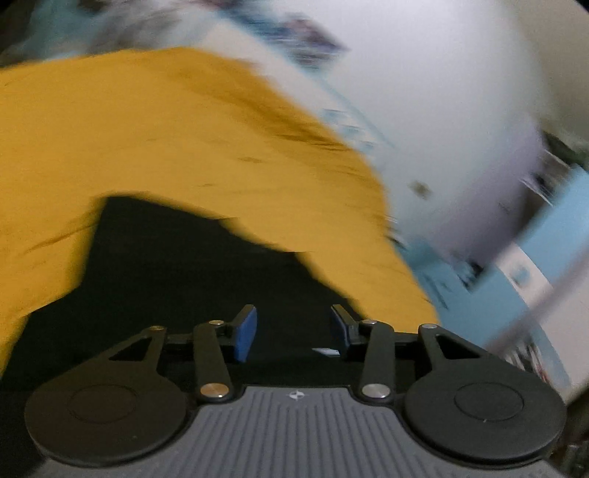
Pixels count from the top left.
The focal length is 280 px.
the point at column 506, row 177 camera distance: 155 centimeters.
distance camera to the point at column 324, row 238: 79 centimeters.
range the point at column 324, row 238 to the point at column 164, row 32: 167 centimeters.
